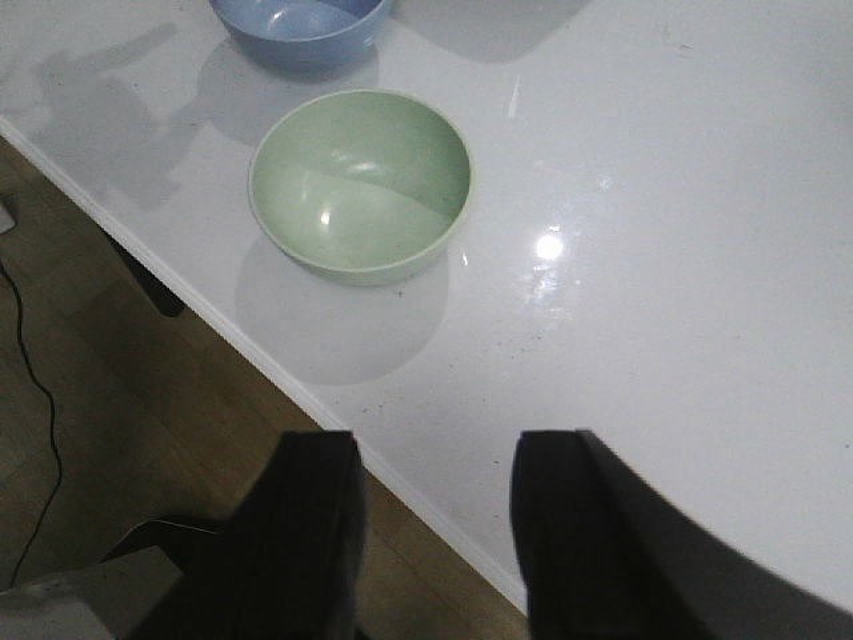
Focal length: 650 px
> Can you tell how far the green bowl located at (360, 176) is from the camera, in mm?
457 millimetres
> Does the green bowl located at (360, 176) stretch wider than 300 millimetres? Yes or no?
no
